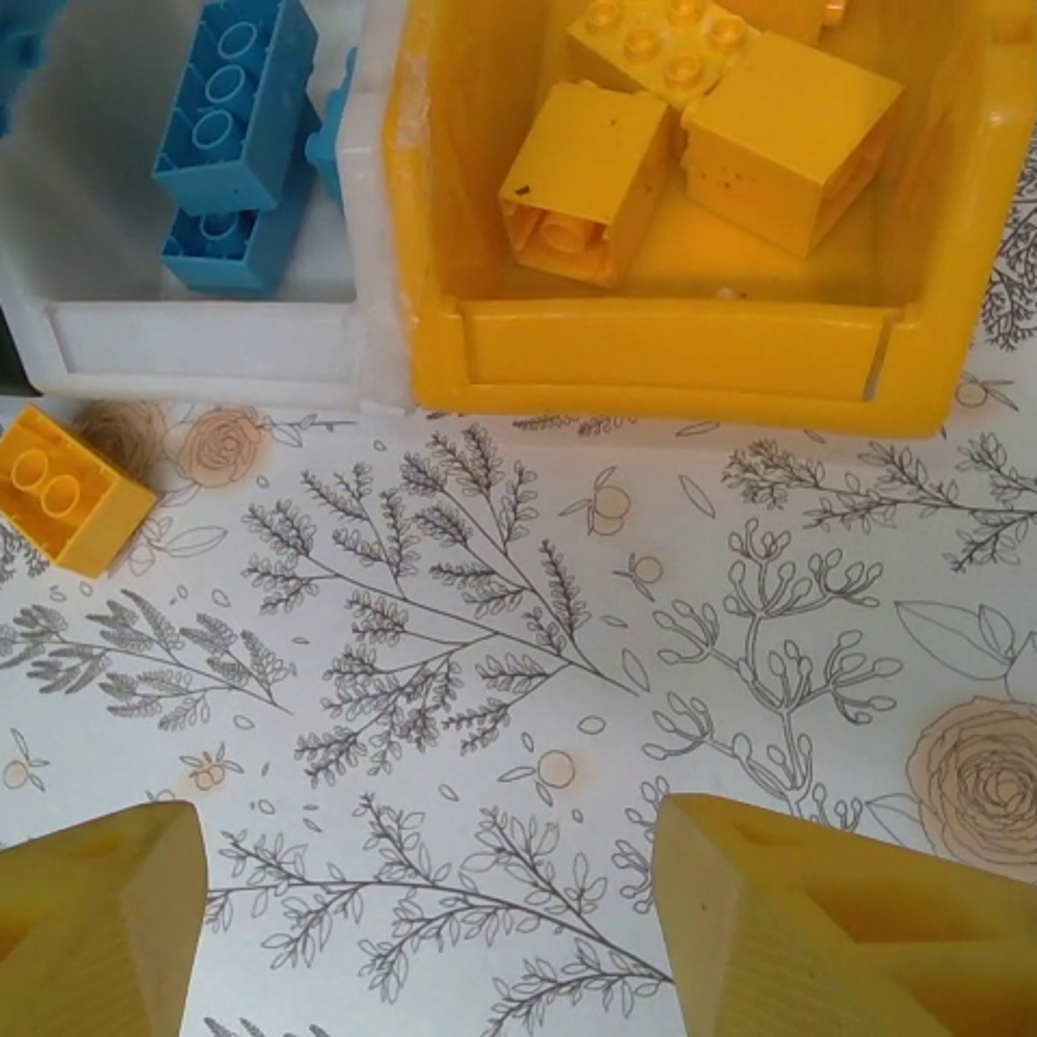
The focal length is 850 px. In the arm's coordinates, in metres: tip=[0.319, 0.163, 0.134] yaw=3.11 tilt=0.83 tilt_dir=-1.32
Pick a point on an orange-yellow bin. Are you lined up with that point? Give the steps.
Orange-yellow bin: pixel (672, 348)
Where the gripper would land if it went straight down: (572, 832)
Error right in the image ≈ 0.035 m
Error up in the image ≈ 0.100 m
Image right, in the arm's axes = (cos(yaw), sin(yaw)) = (cos(3.11), sin(3.11)) = (-1.000, 0.032)
Image up, in the arm's axes = (-sin(yaw), cos(yaw)) = (-0.032, -1.000)
Move = error right × image right + error up × image up = 0.035 × (-1.000, 0.032) + 0.100 × (-0.032, -1.000) = (-0.038, -0.099) m
Goal = tip + move = (0.319, 0.163) + (-0.038, -0.099) = (0.281, 0.064) m
Length of the move = √((-0.038)² + (-0.099)²) = 0.106 m
Lined up (within 0.02 m)? 0.106 ≥ 0.02, so no
